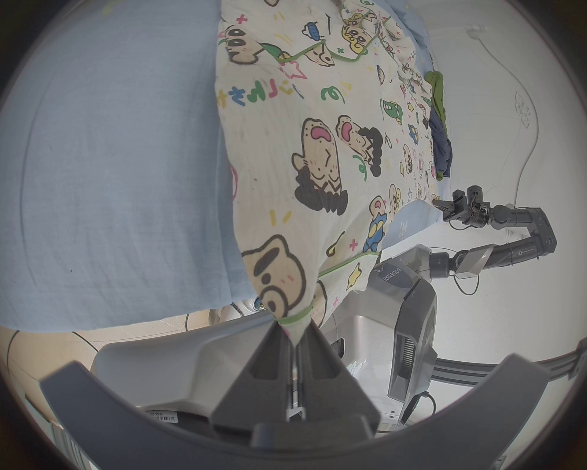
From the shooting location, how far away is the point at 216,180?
0.088 m

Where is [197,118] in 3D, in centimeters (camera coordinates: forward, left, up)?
(7.2, 5.6, 6.9)

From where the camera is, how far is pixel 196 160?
78 millimetres

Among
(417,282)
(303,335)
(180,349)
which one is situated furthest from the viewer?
(417,282)

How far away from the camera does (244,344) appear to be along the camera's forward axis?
0.373 ft

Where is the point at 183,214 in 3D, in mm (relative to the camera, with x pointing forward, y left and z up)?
(81, 64, 12)

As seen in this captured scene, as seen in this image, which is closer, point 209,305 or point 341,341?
point 209,305

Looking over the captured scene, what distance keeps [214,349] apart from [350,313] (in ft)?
0.542

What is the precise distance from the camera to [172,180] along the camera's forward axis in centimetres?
7.3

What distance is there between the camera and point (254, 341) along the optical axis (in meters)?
0.119

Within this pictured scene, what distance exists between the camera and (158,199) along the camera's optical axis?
0.071m

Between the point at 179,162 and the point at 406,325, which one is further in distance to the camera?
the point at 406,325

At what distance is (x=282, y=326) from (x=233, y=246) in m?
0.061

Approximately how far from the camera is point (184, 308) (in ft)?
0.297

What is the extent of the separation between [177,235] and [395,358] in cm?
28.9

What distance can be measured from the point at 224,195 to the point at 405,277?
0.302 m

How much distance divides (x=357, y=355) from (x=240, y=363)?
0.172 meters

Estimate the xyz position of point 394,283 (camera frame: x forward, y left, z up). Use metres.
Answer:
(0.220, -0.161, -0.077)

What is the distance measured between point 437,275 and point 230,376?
0.581m

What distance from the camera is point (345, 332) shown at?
0.592 feet

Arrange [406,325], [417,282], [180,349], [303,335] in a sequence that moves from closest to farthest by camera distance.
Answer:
[303,335], [180,349], [406,325], [417,282]

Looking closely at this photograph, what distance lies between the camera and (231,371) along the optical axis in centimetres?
9.9
